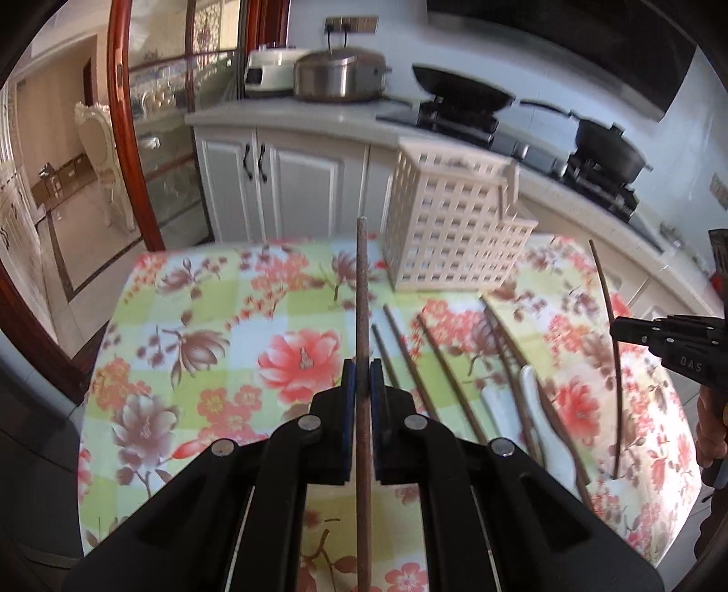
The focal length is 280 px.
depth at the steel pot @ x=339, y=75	66.2 centimeters.
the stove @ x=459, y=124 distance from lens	61.5 centimeters.
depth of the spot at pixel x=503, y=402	22.5 centimeters.
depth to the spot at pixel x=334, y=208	74.6 centimeters.
